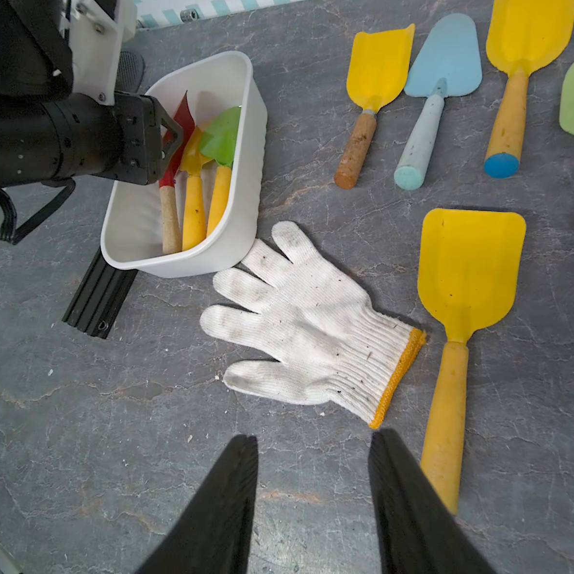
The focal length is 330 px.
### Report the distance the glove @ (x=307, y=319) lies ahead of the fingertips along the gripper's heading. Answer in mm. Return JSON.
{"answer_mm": 186}

